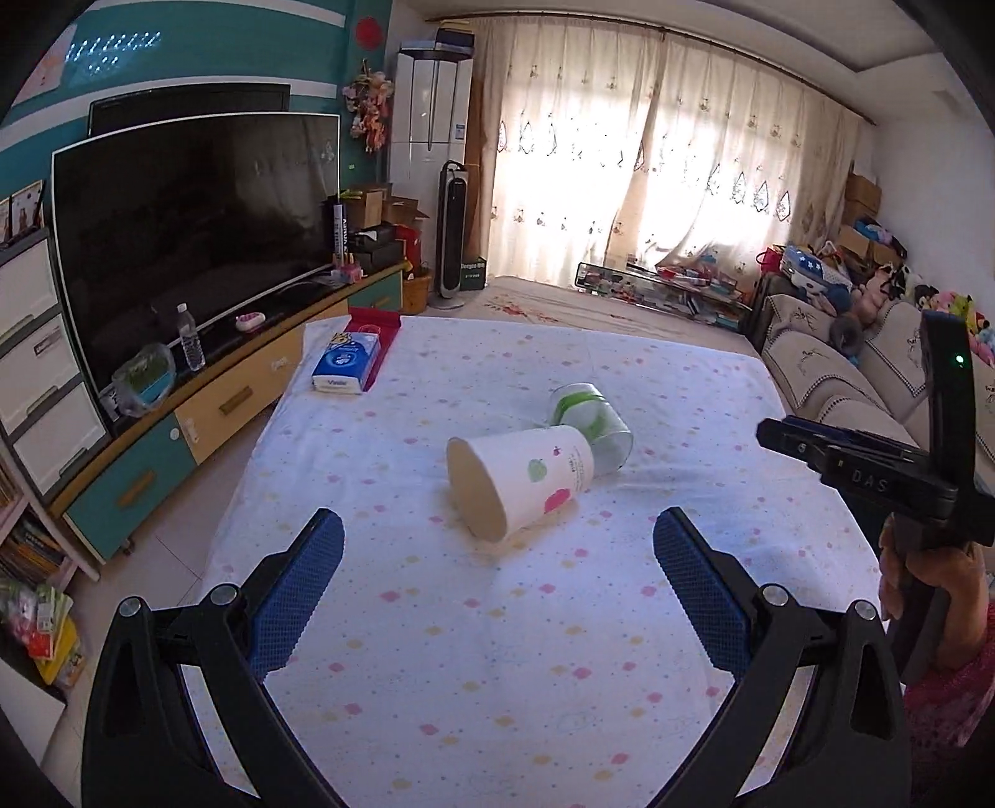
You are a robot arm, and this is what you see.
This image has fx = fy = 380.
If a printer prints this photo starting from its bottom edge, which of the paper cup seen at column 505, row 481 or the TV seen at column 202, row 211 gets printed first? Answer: the paper cup
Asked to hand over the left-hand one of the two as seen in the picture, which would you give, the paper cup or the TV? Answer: the TV
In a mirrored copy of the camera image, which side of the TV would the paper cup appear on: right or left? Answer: left
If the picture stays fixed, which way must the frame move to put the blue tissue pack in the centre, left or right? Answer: left
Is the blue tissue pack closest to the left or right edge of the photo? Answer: left
